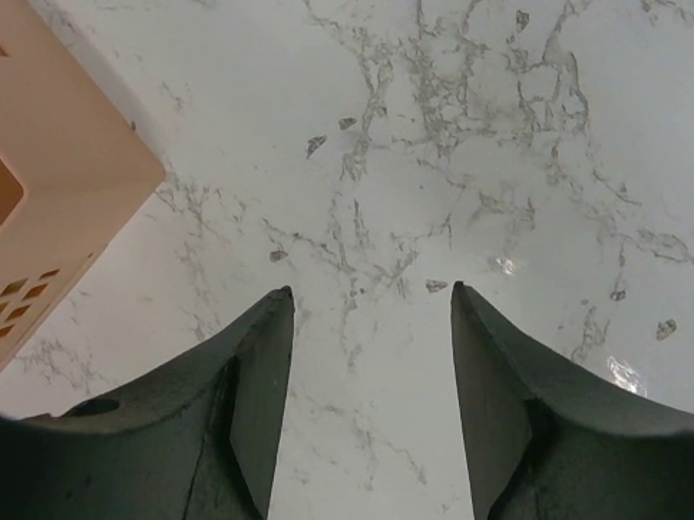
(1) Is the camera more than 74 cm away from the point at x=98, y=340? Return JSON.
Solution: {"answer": false}
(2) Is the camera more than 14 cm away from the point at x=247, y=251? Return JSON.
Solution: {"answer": true}
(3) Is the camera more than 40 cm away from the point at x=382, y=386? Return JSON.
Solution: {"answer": false}
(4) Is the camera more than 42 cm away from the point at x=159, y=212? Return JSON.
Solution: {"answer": false}
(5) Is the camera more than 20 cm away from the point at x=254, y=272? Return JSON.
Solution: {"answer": true}
